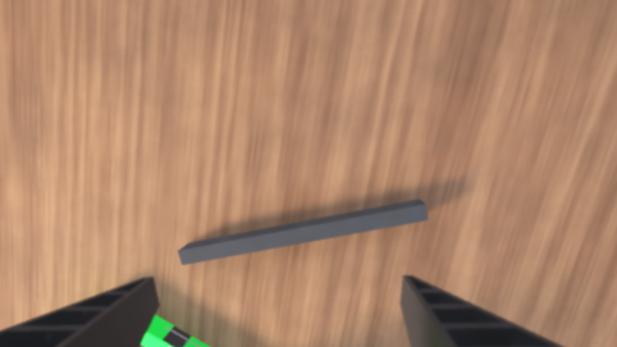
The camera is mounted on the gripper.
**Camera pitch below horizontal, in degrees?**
81

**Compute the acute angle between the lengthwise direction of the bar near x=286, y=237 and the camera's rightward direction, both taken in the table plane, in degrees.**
12

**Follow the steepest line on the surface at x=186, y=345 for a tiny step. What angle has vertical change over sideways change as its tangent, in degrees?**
89

